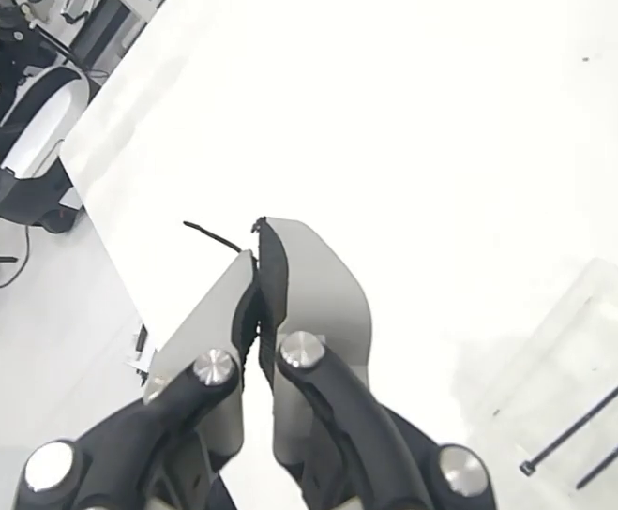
### Along the optical axis, what's the offset from the point at (445, 382) to the point at (64, 345)? Reply in plain English.
Around 140 centimeters, I think.

### I'm wondering how far the point at (17, 133) is from the point at (445, 382). Reply in plain English.
That's roughly 209 centimeters.

### From this vantage point, how far off is the point at (78, 250)? Reply in plain English.
It's about 181 centimeters away.

### Estimate the camera's range to the point at (91, 20). Reply in plain English.
Approximately 236 centimeters.

### Depth reading at the point at (542, 155)? Reply in plain English.
The depth is 27 centimeters.

### Range to the point at (380, 295)? Reply in plain English.
I'd estimate 29 centimeters.

